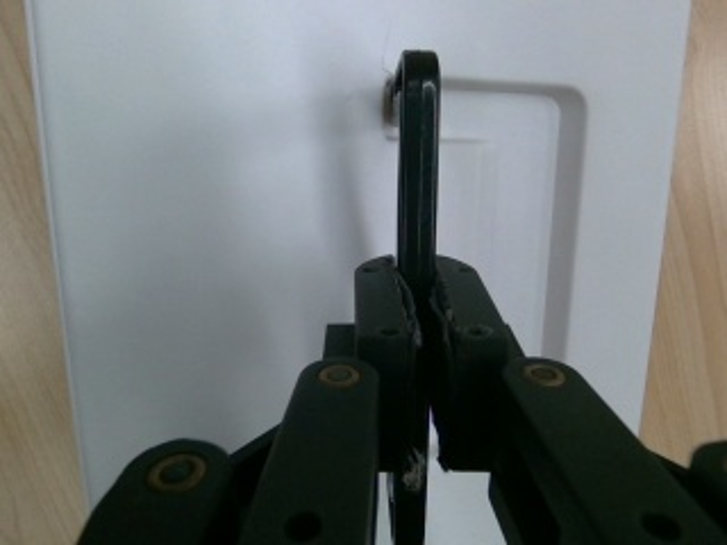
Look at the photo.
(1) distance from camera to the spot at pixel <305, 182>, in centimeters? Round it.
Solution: 18 cm
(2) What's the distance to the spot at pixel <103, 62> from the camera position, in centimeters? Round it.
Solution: 16 cm
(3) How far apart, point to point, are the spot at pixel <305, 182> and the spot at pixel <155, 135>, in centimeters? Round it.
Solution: 5 cm
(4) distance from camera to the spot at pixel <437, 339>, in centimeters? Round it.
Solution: 9 cm
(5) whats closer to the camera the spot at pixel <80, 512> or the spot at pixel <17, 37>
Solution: The spot at pixel <17, 37>
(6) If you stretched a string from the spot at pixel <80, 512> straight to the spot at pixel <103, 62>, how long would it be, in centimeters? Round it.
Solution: 16 cm
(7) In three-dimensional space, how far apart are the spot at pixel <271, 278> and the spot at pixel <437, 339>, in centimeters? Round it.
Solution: 10 cm
